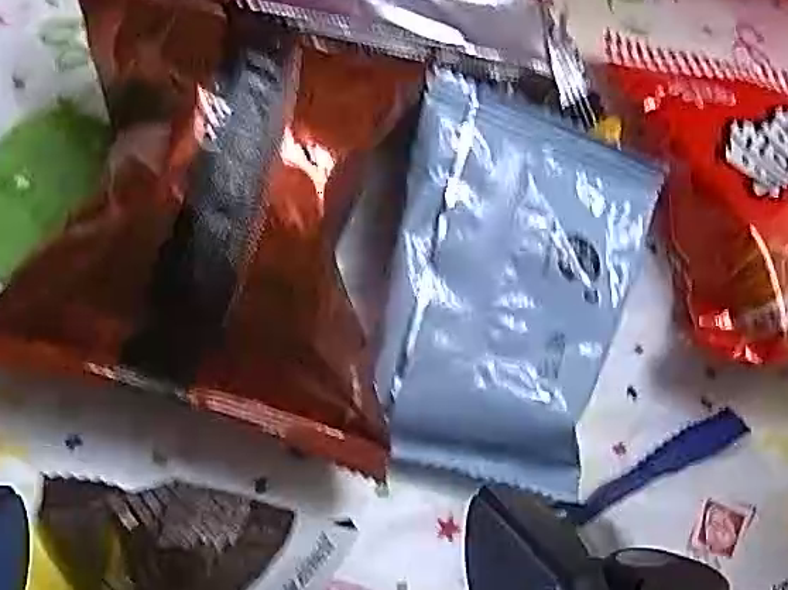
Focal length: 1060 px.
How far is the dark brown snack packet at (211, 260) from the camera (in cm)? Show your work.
Physical size ≈ 7.7 cm
Edges: (174, 394), (279, 20)
Size in the image = sqrt((279 - 174)^2 + (394 - 20)^2) = 388 px
Depth = focal length * physical size / size in the image = 1060 * 7.7 / 388 = 21.0 cm
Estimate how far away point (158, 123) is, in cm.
20.2
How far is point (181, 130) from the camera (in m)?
0.20
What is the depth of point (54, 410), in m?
0.22
